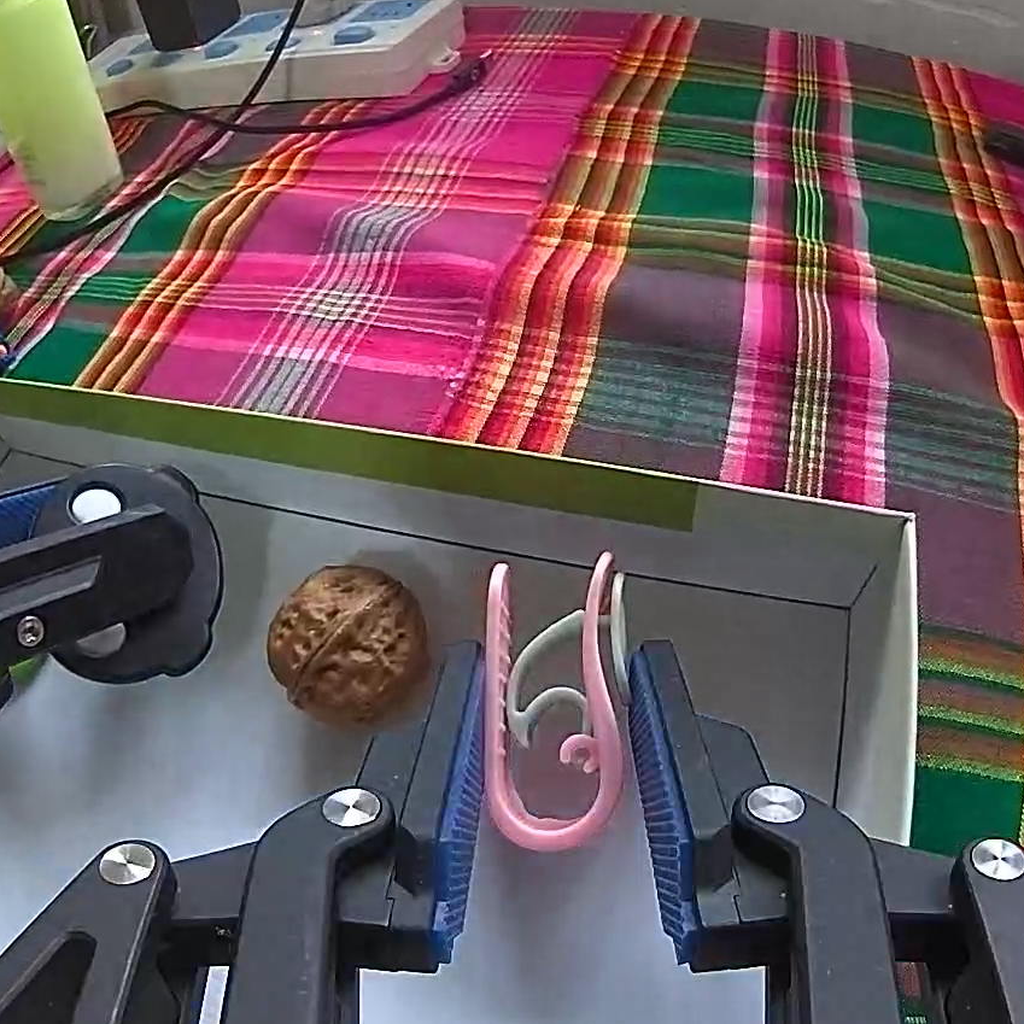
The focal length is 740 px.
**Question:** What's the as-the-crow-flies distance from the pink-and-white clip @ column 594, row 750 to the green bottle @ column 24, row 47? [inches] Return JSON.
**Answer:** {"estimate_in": 12.6}

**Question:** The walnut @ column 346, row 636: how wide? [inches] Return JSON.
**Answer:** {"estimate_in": 1.1}

